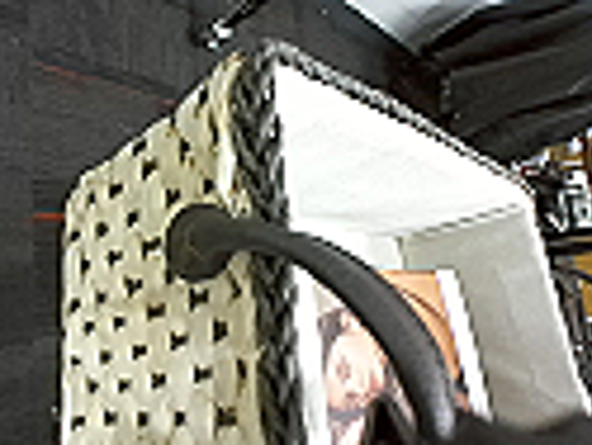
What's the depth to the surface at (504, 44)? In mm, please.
1459 mm
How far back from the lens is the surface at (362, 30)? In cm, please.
181.8 cm
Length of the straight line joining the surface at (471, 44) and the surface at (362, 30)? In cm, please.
48.9 cm
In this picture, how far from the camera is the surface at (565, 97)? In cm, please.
129.5 cm
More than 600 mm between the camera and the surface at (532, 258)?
no
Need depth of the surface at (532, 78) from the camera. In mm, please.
1355 mm
